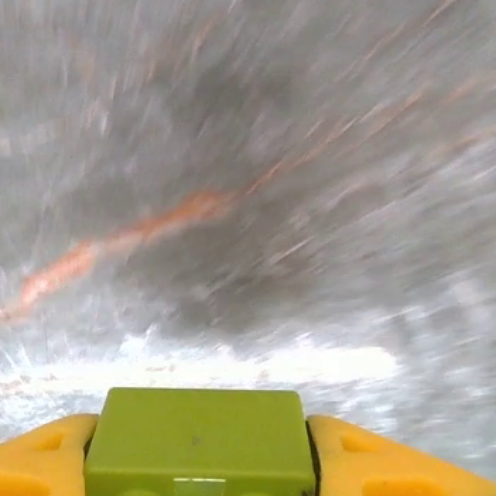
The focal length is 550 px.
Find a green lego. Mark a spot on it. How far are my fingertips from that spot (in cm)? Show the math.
Where the fingertips would meet: pixel (211, 446), depth ≈ 9.3 cm
Green lego: pixel (201, 476), depth ≈ 7.2 cm
Ahead = object depth - fingertip depth = 7.2 - 9.3 = -2.1 cm
Right of the fingertips ≈ -0.1 cm
Down from the fingertips ≈ -0.4 cm
Straight-line distance = sqrt(ahead^2 + right^2 + down^2) = sqrt((-2.1)^2 + (-0.1)^2 + (-0.4)^2) = 2.1 cm
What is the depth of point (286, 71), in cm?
12.0
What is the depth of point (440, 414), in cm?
13.9
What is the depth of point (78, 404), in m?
0.14
